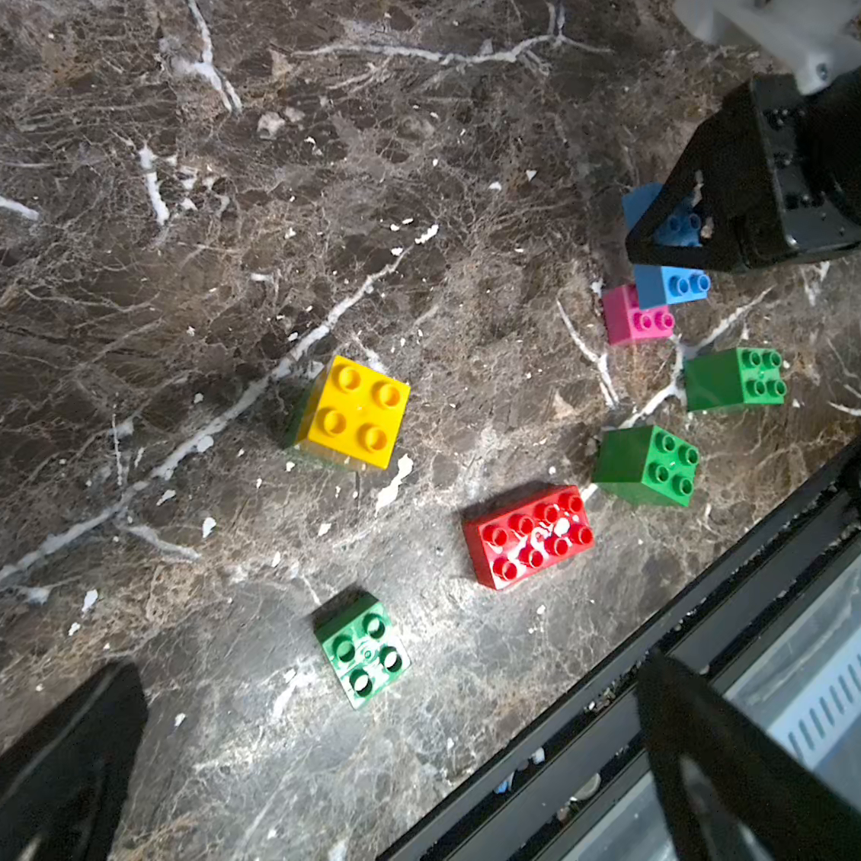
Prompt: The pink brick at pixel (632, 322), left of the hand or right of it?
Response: right

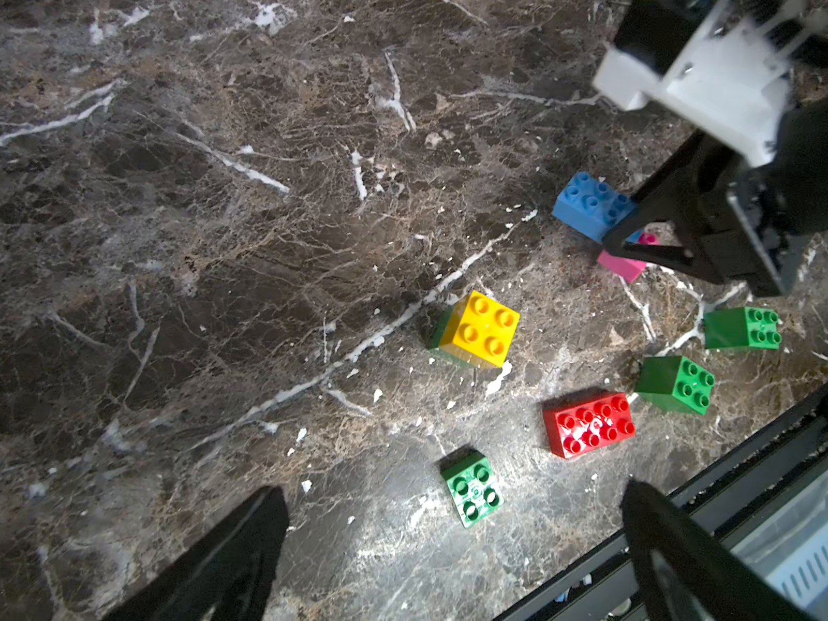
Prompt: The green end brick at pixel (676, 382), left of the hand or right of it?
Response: right

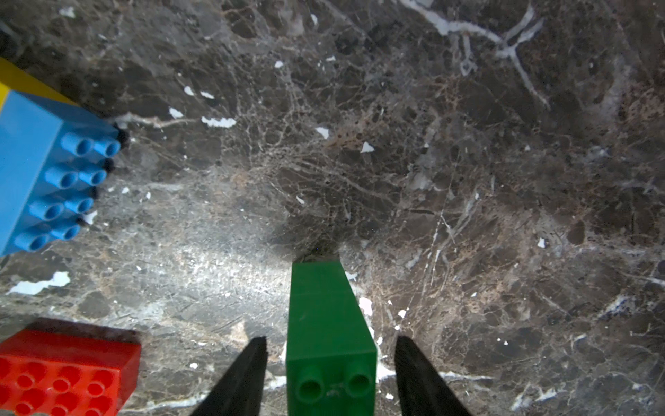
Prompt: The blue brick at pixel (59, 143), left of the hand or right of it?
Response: left

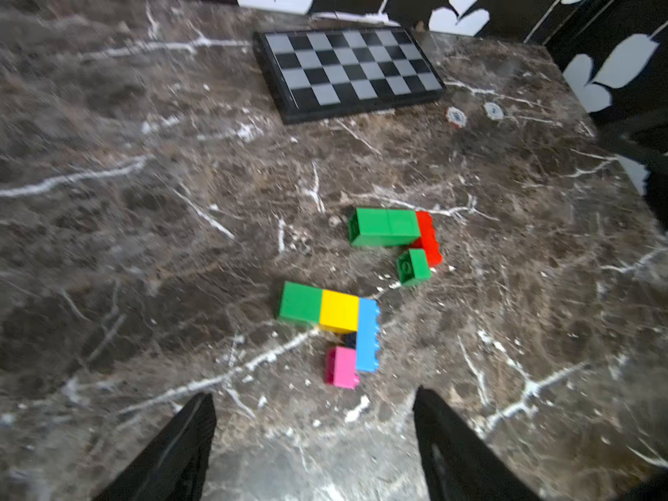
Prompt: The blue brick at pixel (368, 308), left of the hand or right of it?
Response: right

